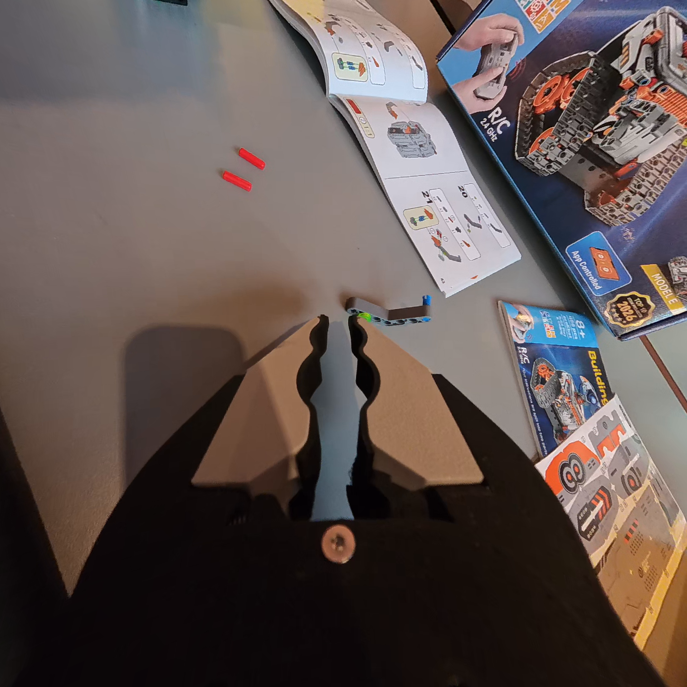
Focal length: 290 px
Q: What is the distance between the camera and the spot at pixel [583, 143]? In cm, please.
A: Approx. 24.1 centimetres.
Q: What is the distance between the camera and the spot at pixel [239, 330]? In cm, please.
A: Approx. 14.6 centimetres.
Q: What is the distance between the camera and the spot at pixel [25, 360]? In cm, please.
A: Approx. 10.9 centimetres.
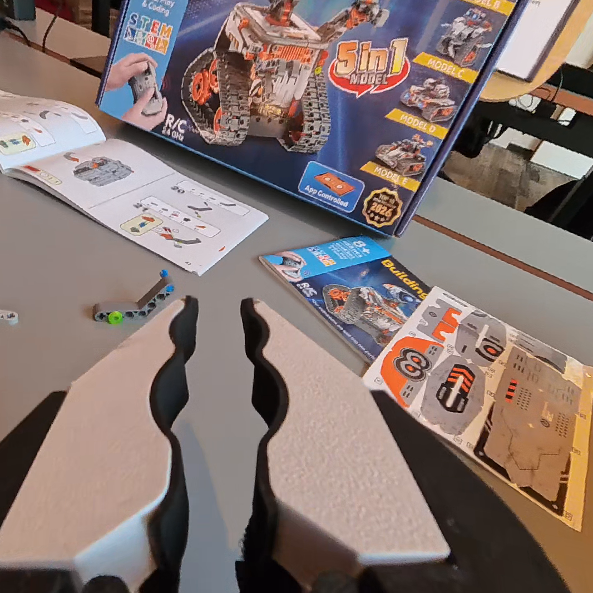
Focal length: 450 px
Q: What is the distance between the camera and the spot at pixel [39, 278]? In cm, please.
A: Approx. 25.9 centimetres.
Q: What is the distance between the camera and the spot at pixel [548, 177]? In cm, please.
A: Approx. 401.4 centimetres.
Q: What is the distance between the camera and the spot at pixel [114, 212]? In cm, please.
A: Approx. 33.8 centimetres.
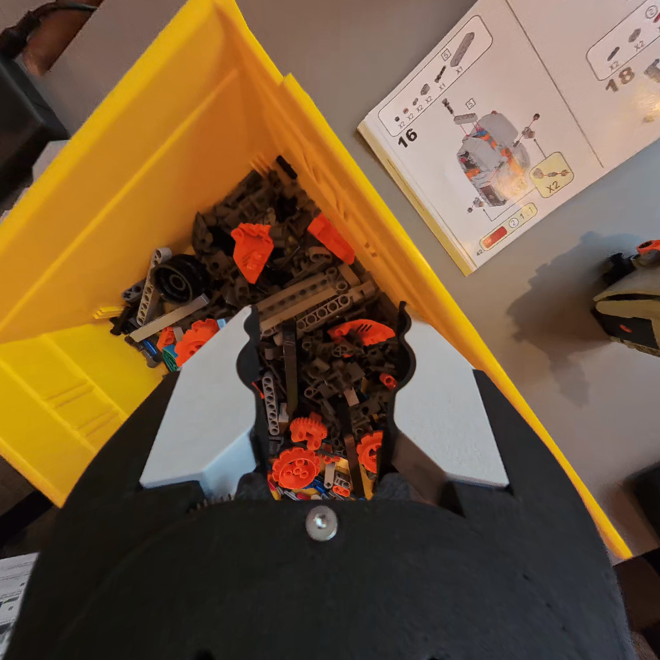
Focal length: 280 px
Q: What is the distance between the camera and the spot at pixel [16, 35]? In cm, please.
A: Approx. 17.2 centimetres.
Q: What is the distance between the camera and the spot at pixel [385, 468]? In cm, please.
A: Approx. 21.5 centimetres.
Q: What is the distance between the camera and the spot at pixel [549, 79]? In cm, please.
A: Approx. 16.0 centimetres.
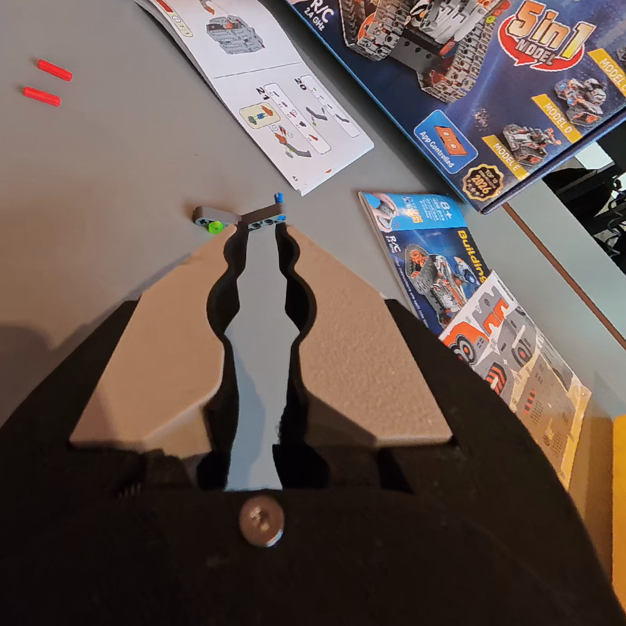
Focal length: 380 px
Q: What is the distance between the camera and the spot at pixel [46, 417]? In cm, please.
A: Approx. 6.5 centimetres.
Q: What is the distance between the camera and the spot at pixel [535, 256]? In cm, please.
A: Approx. 43.2 centimetres.
Q: What is the distance between the camera and the spot at pixel [249, 197]? In cm, please.
A: Approx. 22.4 centimetres.
